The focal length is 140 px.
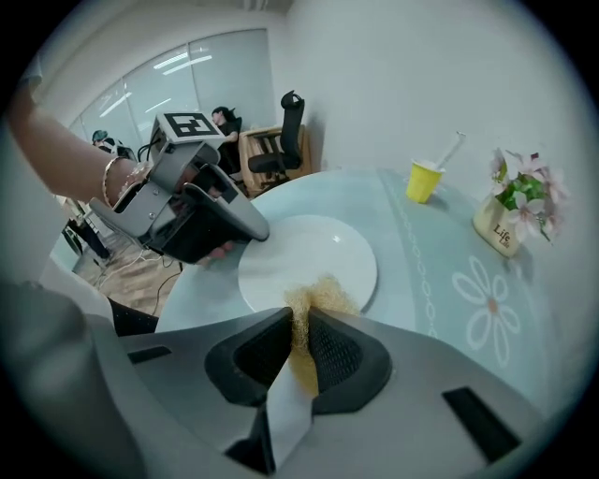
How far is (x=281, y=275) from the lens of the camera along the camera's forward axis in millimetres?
150

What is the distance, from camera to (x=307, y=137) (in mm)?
1598

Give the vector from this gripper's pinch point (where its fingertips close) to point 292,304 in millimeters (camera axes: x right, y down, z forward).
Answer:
(0, 0, 1)

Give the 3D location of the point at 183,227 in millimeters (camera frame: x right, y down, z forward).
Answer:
(-130, -13, 131)

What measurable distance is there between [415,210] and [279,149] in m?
1.692

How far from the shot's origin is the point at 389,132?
0.625m

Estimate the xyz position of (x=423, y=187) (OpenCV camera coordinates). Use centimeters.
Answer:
(23.6, -10.0, 21.3)

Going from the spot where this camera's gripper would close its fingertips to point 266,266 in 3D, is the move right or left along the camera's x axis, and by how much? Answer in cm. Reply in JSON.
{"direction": "left", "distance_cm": 3.3}

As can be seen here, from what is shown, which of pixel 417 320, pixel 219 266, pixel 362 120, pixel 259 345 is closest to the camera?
pixel 259 345

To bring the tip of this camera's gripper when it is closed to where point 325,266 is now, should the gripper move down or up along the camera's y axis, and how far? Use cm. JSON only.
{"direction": "up", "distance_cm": 2.3}

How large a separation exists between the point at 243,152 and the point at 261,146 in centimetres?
23.0

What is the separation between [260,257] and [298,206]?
0.123 m

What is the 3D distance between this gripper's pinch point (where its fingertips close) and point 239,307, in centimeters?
6.4

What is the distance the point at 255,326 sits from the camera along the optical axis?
0.073m

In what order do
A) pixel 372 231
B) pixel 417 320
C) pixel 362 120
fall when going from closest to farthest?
pixel 417 320 → pixel 372 231 → pixel 362 120

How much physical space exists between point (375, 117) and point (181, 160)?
107.0cm

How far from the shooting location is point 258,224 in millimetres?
167

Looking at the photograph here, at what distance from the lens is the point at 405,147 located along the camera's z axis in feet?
1.890

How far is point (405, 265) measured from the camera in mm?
148

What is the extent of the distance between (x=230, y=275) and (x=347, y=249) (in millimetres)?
144

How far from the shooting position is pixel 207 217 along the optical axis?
0.478ft

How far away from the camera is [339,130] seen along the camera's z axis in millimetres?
1045

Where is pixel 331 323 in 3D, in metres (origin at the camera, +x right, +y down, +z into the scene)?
(0.019, 0.051, 0.078)

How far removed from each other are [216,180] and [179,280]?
0.143 m

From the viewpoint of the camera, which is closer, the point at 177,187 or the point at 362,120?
the point at 177,187

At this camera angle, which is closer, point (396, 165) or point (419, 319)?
point (419, 319)

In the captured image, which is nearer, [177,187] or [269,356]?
[269,356]
